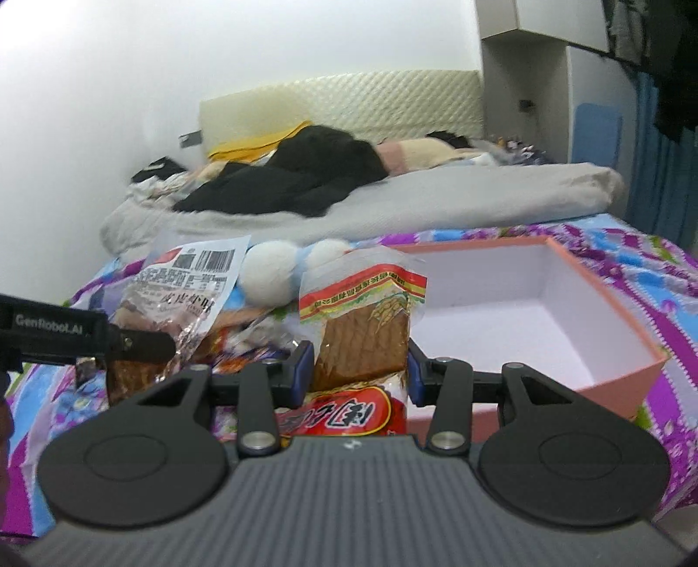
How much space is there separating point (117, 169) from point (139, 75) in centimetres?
77.5

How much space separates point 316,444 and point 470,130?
2195 mm

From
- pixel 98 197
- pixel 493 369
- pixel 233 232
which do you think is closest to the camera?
pixel 493 369

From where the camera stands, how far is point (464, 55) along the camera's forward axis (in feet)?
5.670

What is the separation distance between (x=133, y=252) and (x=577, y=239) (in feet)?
3.901

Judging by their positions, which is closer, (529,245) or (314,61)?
(529,245)

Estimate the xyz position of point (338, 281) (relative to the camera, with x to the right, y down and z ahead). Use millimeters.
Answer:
(-9, 6, 181)

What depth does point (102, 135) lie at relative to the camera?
51.51 inches

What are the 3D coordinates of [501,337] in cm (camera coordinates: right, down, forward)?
(21.9, 10.1, 44.1)

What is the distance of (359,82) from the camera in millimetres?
1739

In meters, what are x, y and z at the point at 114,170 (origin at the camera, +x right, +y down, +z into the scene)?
(-1.424, -0.588, 1.468)

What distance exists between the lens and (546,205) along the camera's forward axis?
758mm

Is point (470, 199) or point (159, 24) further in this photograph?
point (159, 24)

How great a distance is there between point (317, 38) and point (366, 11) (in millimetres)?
366

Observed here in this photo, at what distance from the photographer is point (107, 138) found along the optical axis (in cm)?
136.8

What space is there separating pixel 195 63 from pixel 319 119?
982mm

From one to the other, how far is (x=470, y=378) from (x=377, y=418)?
0.128ft

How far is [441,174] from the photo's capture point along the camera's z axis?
0.991 meters

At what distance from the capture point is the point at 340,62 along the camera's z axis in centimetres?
173.6

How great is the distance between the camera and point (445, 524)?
0.035 meters

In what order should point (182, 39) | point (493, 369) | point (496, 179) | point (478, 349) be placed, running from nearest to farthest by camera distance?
point (493, 369)
point (478, 349)
point (496, 179)
point (182, 39)

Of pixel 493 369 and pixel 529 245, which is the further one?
pixel 529 245

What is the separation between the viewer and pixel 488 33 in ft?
4.919
